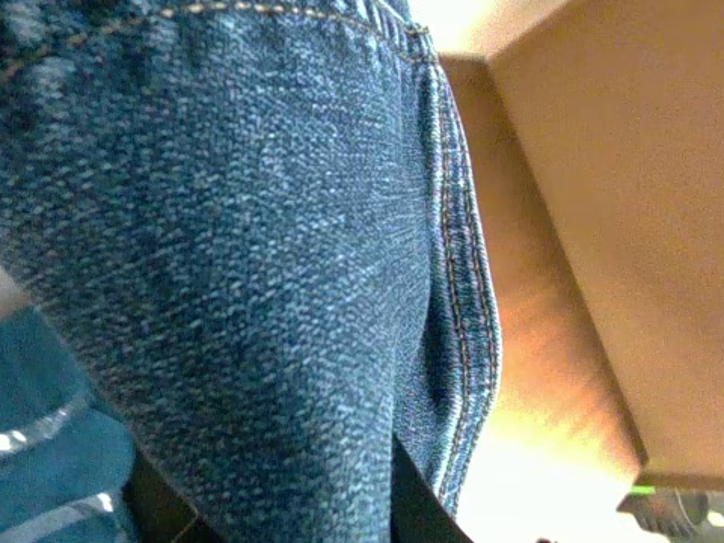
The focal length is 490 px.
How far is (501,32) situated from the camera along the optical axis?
34.57 inches

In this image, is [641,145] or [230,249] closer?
[230,249]

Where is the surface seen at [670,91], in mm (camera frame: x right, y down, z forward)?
(482, -283, 799)

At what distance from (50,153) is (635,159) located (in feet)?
3.10

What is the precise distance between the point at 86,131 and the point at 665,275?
3.142ft

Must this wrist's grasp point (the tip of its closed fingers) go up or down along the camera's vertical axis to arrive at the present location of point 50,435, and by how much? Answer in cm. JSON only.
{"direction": "down", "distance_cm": 7.0}

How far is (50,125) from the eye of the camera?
0.198ft

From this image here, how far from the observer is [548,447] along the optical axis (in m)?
0.74

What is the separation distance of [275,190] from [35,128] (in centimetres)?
3.2

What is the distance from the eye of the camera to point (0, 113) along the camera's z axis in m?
0.06

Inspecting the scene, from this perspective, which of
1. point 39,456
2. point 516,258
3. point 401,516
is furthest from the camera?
point 516,258

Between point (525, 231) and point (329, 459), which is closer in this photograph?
point (329, 459)

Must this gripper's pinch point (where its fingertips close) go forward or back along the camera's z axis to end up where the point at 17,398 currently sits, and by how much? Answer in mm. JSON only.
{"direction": "forward", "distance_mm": 192}

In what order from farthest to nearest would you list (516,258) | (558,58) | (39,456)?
1. (558,58)
2. (516,258)
3. (39,456)

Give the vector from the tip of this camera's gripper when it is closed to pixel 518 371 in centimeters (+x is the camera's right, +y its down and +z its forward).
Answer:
(24.0, 11.6, 65.5)

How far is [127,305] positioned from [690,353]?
98.3 centimetres

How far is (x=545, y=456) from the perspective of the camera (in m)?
0.73

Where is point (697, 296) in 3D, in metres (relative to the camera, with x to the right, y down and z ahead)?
(0.540, 0.040, 0.825)

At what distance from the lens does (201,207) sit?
0.07 m

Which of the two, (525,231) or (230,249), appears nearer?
(230,249)

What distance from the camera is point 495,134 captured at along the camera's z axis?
36.00 inches

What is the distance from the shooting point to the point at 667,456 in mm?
904

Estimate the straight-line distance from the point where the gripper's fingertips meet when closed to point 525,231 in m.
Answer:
0.84

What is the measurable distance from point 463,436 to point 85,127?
11.1 cm

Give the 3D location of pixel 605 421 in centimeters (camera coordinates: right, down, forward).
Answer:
(41.7, 25.8, 86.8)

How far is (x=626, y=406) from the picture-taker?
36.52 inches
